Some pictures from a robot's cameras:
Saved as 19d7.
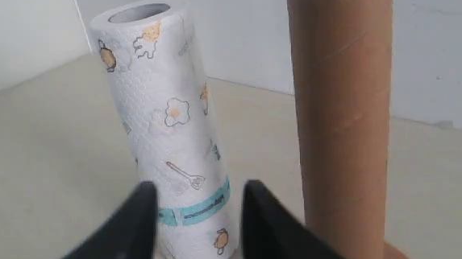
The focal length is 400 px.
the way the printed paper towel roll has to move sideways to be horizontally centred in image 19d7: right.
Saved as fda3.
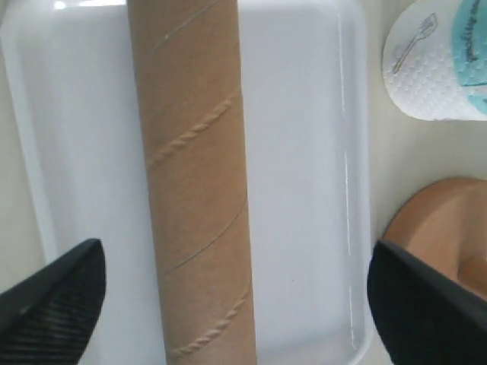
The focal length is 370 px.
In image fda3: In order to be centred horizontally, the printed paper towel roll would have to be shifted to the left.
